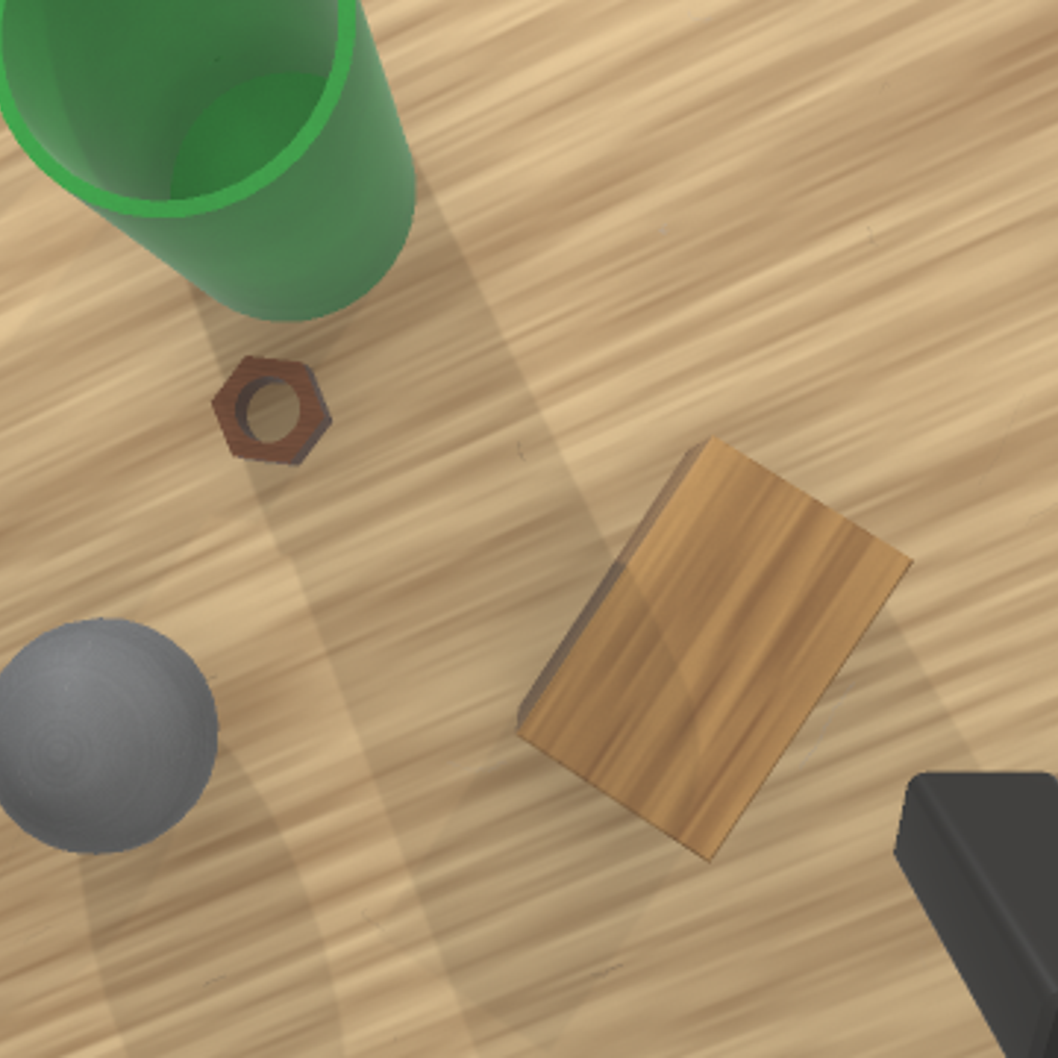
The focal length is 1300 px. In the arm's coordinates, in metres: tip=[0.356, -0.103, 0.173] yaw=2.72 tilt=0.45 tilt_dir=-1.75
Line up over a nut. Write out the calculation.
Nut: pixel (242, 395)
Spot straight below the gripper: (497, 611)
Error right in the picture: about -0.064 m
Error up in the picture: about 0.056 m
Picture right, in the arm's axes = (cos(yaw), sin(yaw)) = (cos(2.72), sin(2.72)) = (-0.912, 0.409)
Picture up, in the arm's axes = (-sin(yaw), cos(yaw)) = (-0.409, -0.912)
Move = error right * picture right + error up * picture up = -0.064 * (-0.912, 0.409) + 0.056 * (-0.409, -0.912) = (0.035, -0.077) m
Target = tip + move = (0.356, -0.103) + (0.035, -0.077) = (0.391, -0.180) m
Length of the move = sqrt(0.035^2 + (-0.077)^2) = 0.085 m
Already lined up (within 0.02 m)? 0.085 >= 0.02, so no
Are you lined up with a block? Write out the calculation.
Block: pixel (709, 645)
Spot straight below the gripper: (497, 611)
Error right in the picture: about 0.047 m
Error up in the picture: about -0.004 m
Picture right, in the arm's axes = (cos(yaw), sin(yaw)) = (cos(2.72), sin(2.72)) = (-0.912, 0.409)
Picture up, in the arm's axes = (-sin(yaw), cos(yaw)) = (-0.409, -0.912)
Move = error right * picture right + error up * picture up = 0.047 * (-0.912, 0.409) + (-0.004) * (-0.409, -0.912) = (-0.041, 0.023) m
Target = tip + move = (0.356, -0.103) + (-0.041, 0.023) = (0.315, -0.080) m
Length of the move = sqrt((-0.041)^2 + 0.023^2) = 0.047 m
Lined up (within 0.02 m)? 0.047 >= 0.02, so no
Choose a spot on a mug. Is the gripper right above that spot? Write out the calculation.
Mug: pixel (210, 127)
Spot straight below the gripper: (497, 611)
Error right in the picture: about -0.074 m
Error up in the picture: about 0.126 m
Picture right, in the arm's axes = (cos(yaw), sin(yaw)) = (cos(2.72), sin(2.72)) = (-0.912, 0.409)
Picture up, in the arm's axes = (-sin(yaw), cos(yaw)) = (-0.409, -0.912)
Move = error right * picture right + error up * picture up = -0.074 * (-0.912, 0.409) + 0.126 * (-0.409, -0.912) = (0.016, -0.145) m
Target = tip + move = (0.356, -0.103) + (0.016, -0.145) = (0.372, -0.248) m
Length of the move = sqrt(0.016^2 + (-0.145)^2) = 0.146 m
Lined up (within 0.02 m)? 0.146 >= 0.02, so no
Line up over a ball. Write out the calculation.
Ball: pixel (98, 736)
Spot straight below the gripper: (497, 611)
Error right in the picture: about -0.087 m
Error up in the picture: about -0.025 m
Picture right, in the arm's axes = (cos(yaw), sin(yaw)) = (cos(2.72), sin(2.72)) = (-0.912, 0.409)
Picture up, in the arm's axes = (-sin(yaw), cos(yaw)) = (-0.409, -0.912)
Move = error right * picture right + error up * picture up = -0.087 * (-0.912, 0.409) + (-0.025) * (-0.409, -0.912) = (0.090, -0.013) m
Target = tip + move = (0.356, -0.103) + (0.090, -0.013) = (0.446, -0.116) m
Length of the move = sqrt(0.090^2 + (-0.013)^2) = 0.091 m
Already lined up (within 0.02 m)? 0.091 >= 0.02, so no
